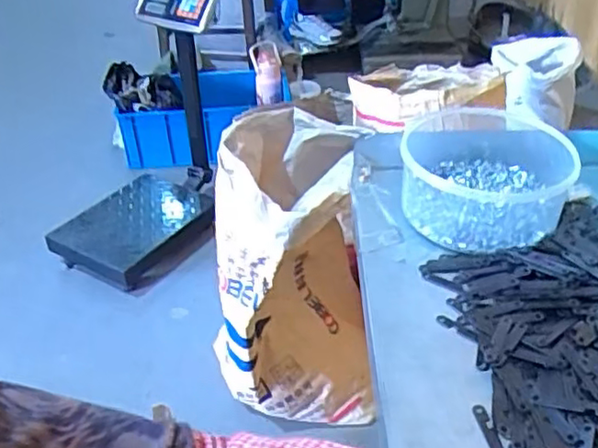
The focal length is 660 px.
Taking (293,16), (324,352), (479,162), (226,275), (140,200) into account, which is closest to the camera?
(479,162)

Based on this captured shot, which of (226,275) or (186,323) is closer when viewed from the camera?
(226,275)

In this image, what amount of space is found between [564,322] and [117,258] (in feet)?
4.744

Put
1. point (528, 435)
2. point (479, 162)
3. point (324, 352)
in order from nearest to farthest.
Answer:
point (528, 435)
point (479, 162)
point (324, 352)

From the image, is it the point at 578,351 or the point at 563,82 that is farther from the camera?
the point at 563,82

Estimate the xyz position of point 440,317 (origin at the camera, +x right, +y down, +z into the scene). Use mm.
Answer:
(107, 71, 498)

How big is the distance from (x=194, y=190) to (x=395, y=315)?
1.562 metres

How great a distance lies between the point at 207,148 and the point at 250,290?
3.367 ft

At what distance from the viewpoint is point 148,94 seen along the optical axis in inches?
83.67

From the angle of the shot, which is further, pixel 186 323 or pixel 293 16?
pixel 293 16

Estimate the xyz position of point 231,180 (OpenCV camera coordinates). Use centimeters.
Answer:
(-11.9, -7.7, 117.3)

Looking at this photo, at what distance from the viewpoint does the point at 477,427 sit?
41.8cm

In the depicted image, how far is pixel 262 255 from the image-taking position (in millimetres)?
1133

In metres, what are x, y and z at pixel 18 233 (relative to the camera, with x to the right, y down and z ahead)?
(-0.809, 0.028, 1.921)

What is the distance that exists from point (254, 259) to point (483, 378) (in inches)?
28.59

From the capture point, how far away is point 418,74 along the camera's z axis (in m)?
1.604

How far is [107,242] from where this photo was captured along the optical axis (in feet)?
5.854

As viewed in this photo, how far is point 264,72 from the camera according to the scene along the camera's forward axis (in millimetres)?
2347

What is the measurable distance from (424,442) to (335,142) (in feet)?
3.215

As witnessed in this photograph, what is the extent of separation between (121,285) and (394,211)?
4.311 feet

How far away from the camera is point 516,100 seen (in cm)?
223.2

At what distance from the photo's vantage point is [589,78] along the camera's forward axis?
2.668m

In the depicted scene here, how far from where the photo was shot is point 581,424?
1.331 feet
